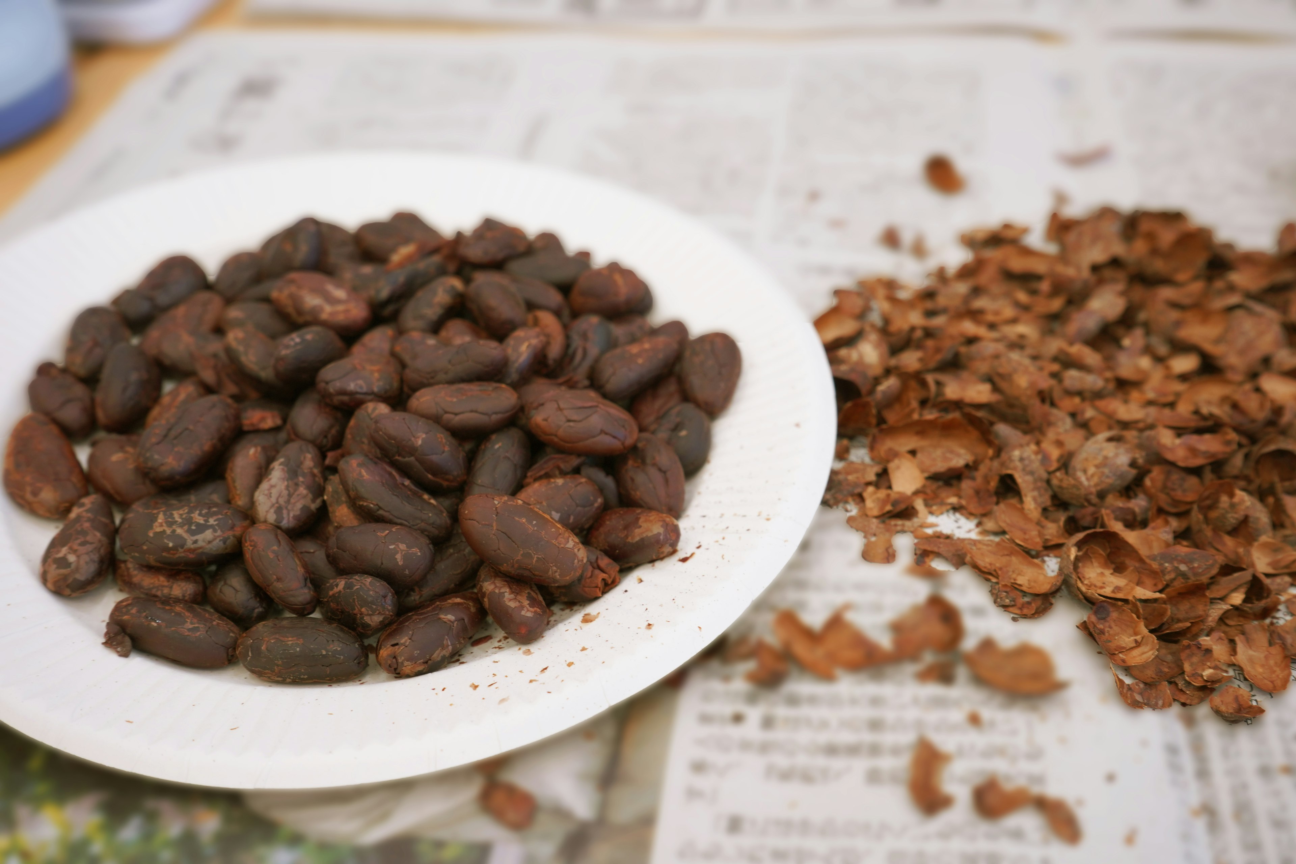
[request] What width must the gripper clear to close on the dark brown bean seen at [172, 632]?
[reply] 0.4 inches
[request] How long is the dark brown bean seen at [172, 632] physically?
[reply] 0.9 inches
